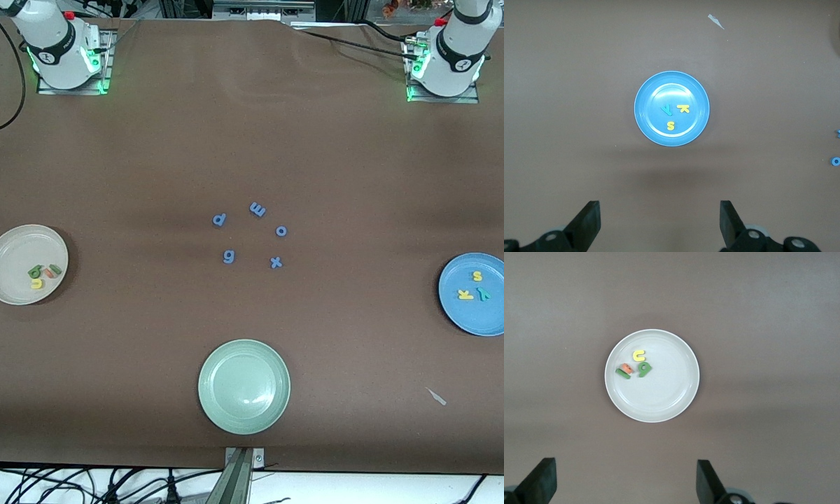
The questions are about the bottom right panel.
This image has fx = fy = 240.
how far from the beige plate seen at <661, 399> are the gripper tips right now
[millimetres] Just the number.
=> 365
